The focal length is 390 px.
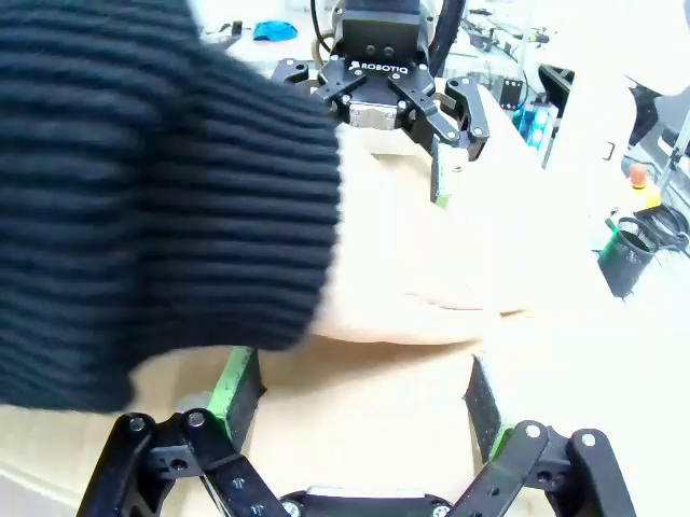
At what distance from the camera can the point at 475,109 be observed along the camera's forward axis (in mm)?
243

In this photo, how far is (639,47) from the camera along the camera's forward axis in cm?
35.5

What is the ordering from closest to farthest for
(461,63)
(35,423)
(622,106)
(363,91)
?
(35,423) < (363,91) < (622,106) < (461,63)

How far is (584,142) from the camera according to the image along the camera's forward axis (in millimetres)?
517

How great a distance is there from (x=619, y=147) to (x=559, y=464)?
614 millimetres

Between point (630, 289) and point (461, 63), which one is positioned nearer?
point (630, 289)

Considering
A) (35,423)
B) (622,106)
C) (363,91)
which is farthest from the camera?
(622,106)

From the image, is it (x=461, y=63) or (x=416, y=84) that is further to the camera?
(x=461, y=63)

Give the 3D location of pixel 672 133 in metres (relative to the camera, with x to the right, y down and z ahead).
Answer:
(0.768, -0.308, 0.646)

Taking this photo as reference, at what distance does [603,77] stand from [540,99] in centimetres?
161.9

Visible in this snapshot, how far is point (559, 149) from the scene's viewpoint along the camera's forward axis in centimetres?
57.7

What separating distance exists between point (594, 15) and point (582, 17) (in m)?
0.027

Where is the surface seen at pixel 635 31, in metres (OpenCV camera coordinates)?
(0.393, -0.314, 0.351)

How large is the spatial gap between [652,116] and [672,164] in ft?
5.172

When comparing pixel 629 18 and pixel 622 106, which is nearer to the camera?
pixel 629 18

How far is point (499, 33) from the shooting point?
5.230 ft

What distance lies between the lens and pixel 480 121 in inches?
9.39

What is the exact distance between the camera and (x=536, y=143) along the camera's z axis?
191.8 centimetres

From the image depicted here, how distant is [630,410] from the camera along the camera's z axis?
0.768 feet

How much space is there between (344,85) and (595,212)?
1.748 feet

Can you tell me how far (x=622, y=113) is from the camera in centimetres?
46.0

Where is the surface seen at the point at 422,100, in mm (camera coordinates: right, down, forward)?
(50, -107, 237)

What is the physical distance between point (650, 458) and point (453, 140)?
0.280 m
